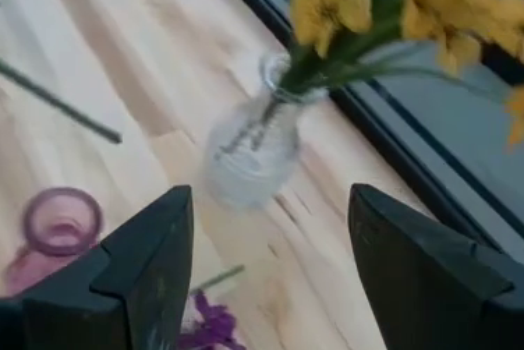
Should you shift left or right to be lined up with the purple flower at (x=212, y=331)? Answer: left
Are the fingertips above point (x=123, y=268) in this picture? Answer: yes
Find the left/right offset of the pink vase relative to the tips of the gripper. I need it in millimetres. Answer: 92 millimeters to the left
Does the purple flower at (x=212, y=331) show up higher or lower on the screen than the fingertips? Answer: lower
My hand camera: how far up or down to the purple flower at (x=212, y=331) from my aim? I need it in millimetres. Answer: 167 millimeters down
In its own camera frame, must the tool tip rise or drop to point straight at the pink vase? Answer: down
